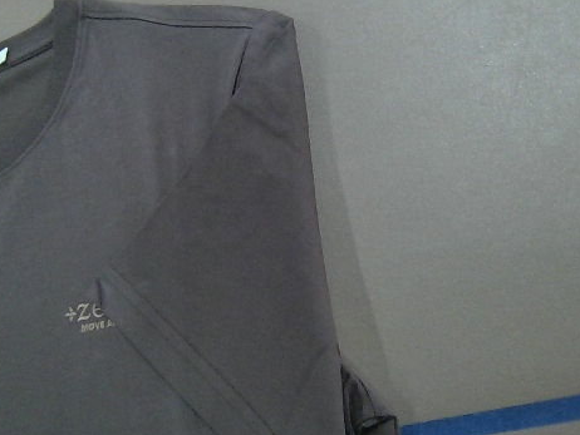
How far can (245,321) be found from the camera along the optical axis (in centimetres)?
29.3

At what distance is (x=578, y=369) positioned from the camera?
0.805 ft

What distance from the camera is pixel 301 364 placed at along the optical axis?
0.895ft

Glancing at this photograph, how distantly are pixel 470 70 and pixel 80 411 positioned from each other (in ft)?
0.894

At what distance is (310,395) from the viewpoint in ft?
0.874

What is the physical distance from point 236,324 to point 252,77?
13.5cm

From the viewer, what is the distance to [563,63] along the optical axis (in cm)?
27.6

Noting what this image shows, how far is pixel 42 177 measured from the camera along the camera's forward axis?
36.0 centimetres

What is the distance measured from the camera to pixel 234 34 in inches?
13.31

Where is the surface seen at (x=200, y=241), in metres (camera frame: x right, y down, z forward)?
(-0.049, 0.013, 0.313)

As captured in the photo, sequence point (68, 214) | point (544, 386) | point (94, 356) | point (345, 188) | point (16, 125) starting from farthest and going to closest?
1. point (16, 125)
2. point (68, 214)
3. point (94, 356)
4. point (345, 188)
5. point (544, 386)

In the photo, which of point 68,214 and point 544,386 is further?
point 68,214

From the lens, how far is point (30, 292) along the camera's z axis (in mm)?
343

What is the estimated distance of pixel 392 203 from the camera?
11.31 inches

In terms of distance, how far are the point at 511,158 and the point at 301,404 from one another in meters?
0.151

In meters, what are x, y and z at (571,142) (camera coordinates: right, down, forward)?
(0.129, -0.034, 0.267)

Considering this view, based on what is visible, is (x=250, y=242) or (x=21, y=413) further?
(x=21, y=413)

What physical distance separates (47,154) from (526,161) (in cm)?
27.8

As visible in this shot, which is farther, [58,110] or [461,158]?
[58,110]

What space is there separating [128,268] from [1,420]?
0.380 feet

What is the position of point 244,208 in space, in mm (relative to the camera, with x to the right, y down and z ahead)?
(-24, -5, 307)

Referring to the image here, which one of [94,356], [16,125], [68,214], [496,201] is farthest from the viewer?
[16,125]

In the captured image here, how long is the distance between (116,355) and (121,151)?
0.119 meters
